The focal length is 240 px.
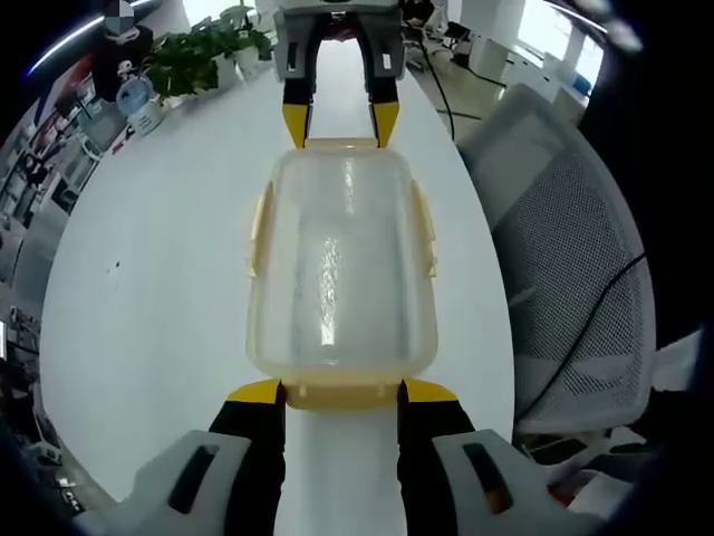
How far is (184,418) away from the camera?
0.184 metres

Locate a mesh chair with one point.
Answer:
[569,257]

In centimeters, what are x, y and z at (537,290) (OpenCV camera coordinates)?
(22.1, 2.4, 21.9)

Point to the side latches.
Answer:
(425, 229)

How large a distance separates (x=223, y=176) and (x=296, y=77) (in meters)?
0.242

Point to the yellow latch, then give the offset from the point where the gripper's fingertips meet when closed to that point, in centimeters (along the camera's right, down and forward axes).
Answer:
(340, 394), offset (-0.3, 1.1, -1.7)

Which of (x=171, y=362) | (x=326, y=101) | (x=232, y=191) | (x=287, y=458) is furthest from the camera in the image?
(x=326, y=101)

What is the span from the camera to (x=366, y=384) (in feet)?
0.354

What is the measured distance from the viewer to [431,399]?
8.5cm

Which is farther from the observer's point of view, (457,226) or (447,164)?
(447,164)

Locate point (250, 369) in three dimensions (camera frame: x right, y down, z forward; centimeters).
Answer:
(-10.4, 10.0, 21.2)

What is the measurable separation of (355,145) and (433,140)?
0.803ft

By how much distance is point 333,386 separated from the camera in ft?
0.352

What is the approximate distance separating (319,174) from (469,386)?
24.3 cm

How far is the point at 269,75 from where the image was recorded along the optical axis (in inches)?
19.28

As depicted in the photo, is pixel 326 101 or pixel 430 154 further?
pixel 326 101

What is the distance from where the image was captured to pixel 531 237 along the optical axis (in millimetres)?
236

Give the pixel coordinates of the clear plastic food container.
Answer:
(340, 268)

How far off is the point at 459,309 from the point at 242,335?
0.231 metres

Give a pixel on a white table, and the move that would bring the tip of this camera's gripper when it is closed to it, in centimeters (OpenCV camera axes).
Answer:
(156,279), offset (-27.4, -3.8, 12.7)

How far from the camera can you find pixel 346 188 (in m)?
0.176

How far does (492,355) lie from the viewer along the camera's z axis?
211 millimetres
